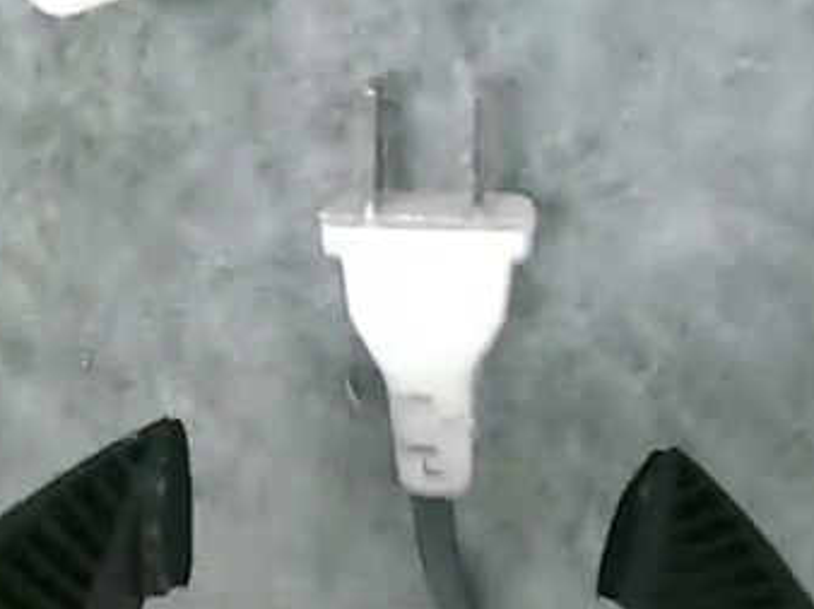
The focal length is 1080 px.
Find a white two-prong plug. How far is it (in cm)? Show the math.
Pixel: (427, 258)
Edge pixels: (341, 264), (506, 307)
Size in the image = sqrt((506 - 341)^2 + (307 - 264)^2) = 171 px
True size: about 2.0 cm
Depth = focal length * true size / size in the image = 1080 * 2.0 / 171 = 12.6 cm
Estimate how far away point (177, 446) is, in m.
0.12
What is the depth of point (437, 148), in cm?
12.7
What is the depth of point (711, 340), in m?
0.14
